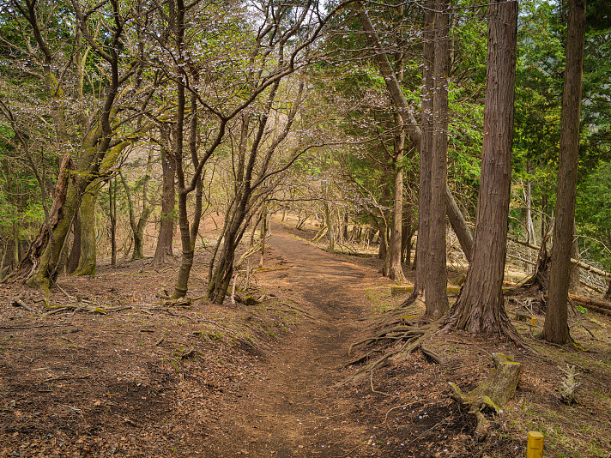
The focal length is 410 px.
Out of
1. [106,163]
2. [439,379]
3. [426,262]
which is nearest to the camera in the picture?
[439,379]

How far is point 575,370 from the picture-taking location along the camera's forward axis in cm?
541

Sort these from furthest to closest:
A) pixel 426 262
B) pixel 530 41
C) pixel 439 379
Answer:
pixel 530 41, pixel 426 262, pixel 439 379

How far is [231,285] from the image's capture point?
11.4 m

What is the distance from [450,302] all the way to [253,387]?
23.7ft

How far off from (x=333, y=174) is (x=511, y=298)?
6384 millimetres

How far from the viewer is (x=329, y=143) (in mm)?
8249

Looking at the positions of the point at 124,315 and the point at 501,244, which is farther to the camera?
the point at 124,315

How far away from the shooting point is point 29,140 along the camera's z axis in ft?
50.0

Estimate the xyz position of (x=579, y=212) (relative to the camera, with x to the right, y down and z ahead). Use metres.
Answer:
(14.40, -0.88, 21.25)

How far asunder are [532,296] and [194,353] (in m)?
8.50

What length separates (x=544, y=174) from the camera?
18.9 m

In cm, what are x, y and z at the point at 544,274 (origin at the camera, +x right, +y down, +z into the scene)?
(586, 111, 992)

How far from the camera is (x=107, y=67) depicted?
37.5 feet

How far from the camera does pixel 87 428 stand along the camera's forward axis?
3.70 m

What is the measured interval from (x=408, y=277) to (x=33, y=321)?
14666mm

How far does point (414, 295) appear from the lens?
34.6 feet

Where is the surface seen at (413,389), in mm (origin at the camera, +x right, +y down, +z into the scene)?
(1393, 2079, 5235)

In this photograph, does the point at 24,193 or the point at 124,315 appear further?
the point at 24,193

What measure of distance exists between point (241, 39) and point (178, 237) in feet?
105

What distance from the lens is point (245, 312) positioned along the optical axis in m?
9.56

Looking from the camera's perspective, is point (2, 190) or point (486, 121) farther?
point (2, 190)

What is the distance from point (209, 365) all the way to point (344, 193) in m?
7.89
